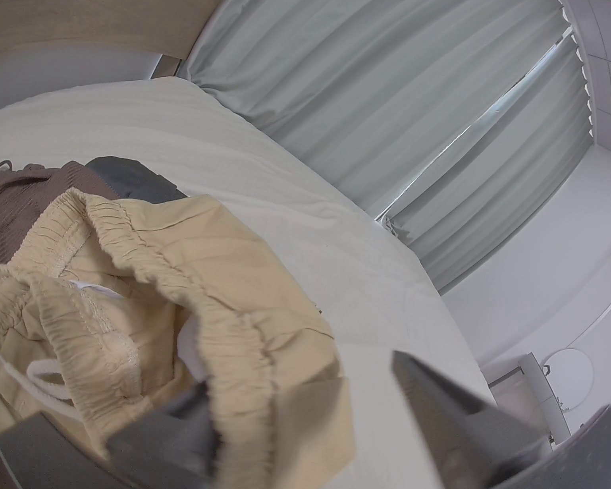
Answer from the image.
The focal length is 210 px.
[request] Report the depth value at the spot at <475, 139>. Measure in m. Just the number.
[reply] 0.971
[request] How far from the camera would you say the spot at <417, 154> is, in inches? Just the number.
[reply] 42.3
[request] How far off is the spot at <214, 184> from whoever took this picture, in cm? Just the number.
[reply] 38.1
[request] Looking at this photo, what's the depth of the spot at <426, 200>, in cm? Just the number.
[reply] 126.2
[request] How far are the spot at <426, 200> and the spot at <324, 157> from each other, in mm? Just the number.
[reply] 767
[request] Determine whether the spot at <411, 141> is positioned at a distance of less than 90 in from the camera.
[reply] yes
